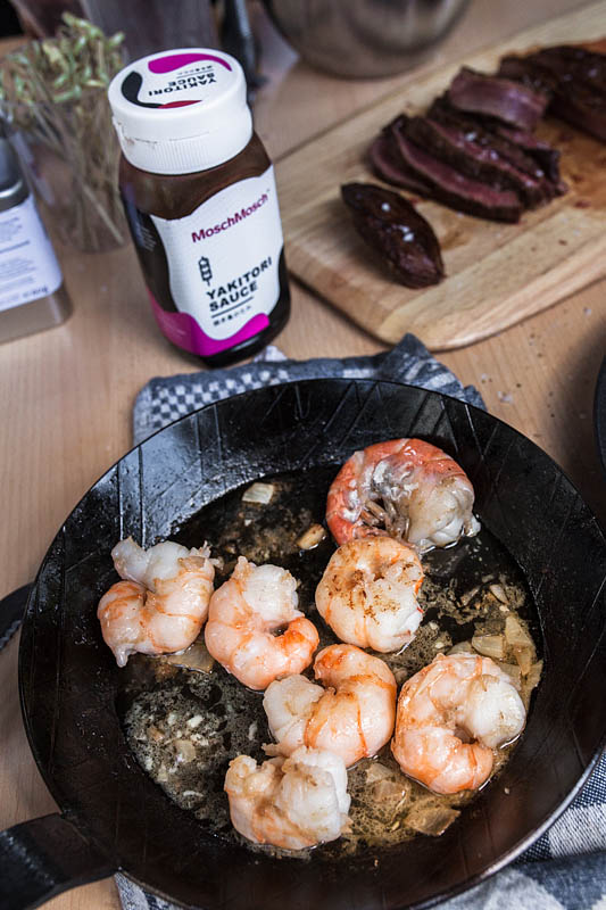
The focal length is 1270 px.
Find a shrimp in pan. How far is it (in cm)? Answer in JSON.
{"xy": [401, 496], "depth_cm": 58.9}
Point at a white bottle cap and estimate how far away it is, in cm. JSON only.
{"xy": [181, 110], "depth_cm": 56.5}
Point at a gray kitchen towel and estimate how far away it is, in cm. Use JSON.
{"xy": [280, 369], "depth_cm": 68.0}
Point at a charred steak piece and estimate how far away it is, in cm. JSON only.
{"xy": [478, 159], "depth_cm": 73.6}
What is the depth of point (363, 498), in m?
0.595
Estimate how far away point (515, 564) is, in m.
0.581
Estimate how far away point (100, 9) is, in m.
0.793
